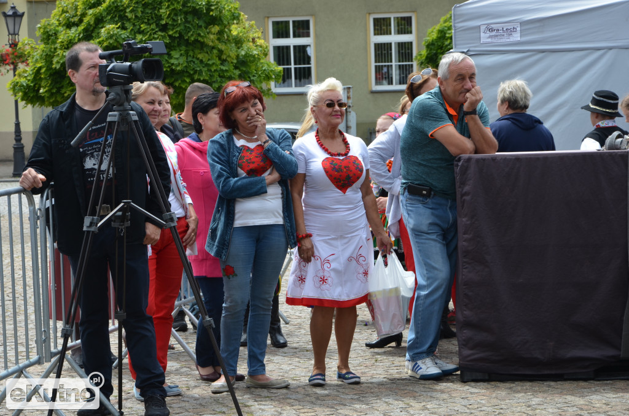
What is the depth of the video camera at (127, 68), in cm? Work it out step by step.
Opposite edges: (99, 57), (166, 50)
Physical span: about 33.0 cm
Span in the image = sqrt((166 - 99)^2 + (57 - 50)^2) = 67 px
Focal length: about 1500 px
Depth = focal length * physical span / span in the image = 1500 * 33.0 / 67 = 738.8 cm
